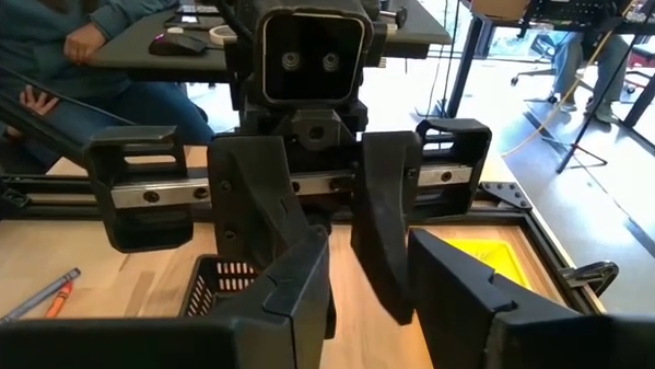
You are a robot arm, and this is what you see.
* **distance camera to point <626, 50> (meters):** 1.92
* **farther one between point <651, 61> and point <557, 83>:** point <651, 61>
* **point <354, 323> z-depth (meters):** 0.39
